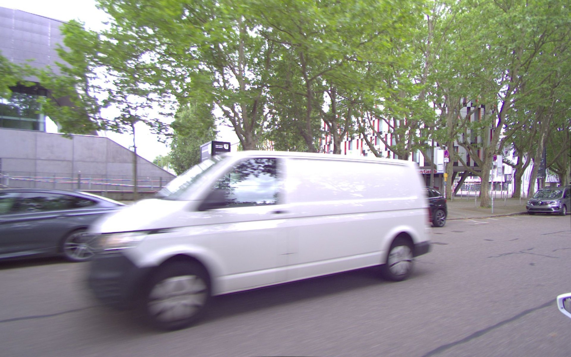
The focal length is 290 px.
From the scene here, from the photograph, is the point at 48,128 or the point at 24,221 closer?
the point at 24,221

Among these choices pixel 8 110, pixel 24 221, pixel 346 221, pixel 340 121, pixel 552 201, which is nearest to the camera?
pixel 346 221

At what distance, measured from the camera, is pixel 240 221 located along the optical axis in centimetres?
337

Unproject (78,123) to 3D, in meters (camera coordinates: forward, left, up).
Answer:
(16.53, 11.84, 3.09)

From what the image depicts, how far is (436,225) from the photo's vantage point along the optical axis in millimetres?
5236

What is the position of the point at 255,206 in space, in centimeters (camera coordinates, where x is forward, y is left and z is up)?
(349, 39, -30)

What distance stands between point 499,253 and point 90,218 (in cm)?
888

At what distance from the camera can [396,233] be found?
466 cm

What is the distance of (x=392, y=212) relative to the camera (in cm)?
464

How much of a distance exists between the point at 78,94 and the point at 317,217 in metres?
17.5

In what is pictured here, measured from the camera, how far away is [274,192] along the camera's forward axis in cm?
411

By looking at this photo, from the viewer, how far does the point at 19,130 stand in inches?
1083

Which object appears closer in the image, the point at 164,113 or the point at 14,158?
the point at 164,113

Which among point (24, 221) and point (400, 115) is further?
point (400, 115)

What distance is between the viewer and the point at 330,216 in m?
4.01

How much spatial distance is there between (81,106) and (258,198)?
15.4 metres

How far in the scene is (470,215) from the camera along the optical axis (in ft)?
54.7

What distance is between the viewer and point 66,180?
29302 mm

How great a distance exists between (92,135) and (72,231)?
97.6 ft

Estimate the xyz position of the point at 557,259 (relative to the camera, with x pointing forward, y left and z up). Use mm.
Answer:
(5989, -5510, -1542)

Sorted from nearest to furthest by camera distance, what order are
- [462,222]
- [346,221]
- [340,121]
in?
[346,221], [462,222], [340,121]

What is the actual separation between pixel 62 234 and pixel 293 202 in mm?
5090

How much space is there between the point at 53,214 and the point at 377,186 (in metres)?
6.19
